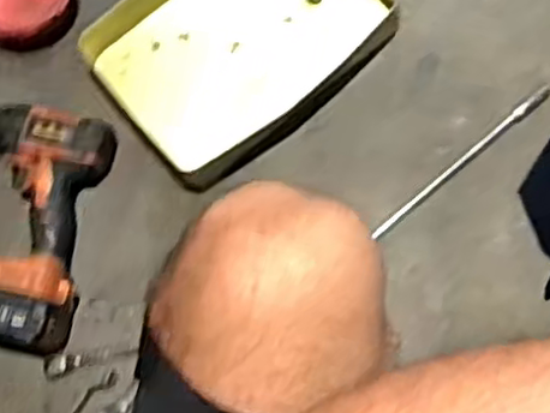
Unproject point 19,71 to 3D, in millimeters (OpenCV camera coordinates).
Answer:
(-307, -163, 1017)

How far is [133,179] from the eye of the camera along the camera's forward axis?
0.925 metres

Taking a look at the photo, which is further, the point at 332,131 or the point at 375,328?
the point at 332,131

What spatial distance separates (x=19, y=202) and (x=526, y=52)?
0.589m

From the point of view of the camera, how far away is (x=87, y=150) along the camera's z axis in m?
0.898

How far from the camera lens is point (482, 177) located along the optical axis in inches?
35.08

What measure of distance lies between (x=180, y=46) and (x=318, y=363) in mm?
610

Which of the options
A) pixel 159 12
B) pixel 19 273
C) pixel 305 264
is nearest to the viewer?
pixel 305 264

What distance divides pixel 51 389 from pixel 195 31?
1.405 feet

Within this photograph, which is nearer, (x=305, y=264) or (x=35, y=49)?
(x=305, y=264)

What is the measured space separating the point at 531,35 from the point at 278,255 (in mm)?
603

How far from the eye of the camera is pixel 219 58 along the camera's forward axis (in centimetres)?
96.2

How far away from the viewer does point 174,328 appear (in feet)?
1.527

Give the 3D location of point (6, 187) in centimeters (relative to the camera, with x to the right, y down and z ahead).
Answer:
(-29.9, -2.1, 95.1)

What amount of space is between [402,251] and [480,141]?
150 millimetres

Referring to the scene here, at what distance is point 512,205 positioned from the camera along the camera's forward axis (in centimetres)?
88.5

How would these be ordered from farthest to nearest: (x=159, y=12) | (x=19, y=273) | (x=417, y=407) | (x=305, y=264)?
(x=159, y=12) → (x=19, y=273) → (x=305, y=264) → (x=417, y=407)

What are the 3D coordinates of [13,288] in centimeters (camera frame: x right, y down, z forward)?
(-26.2, 8.2, 86.1)

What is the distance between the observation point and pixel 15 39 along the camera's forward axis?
3.305 ft

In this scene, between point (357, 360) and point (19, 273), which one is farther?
point (19, 273)

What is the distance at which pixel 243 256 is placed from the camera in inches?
17.29

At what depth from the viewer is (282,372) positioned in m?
0.437

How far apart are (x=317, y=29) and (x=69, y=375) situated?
465 mm
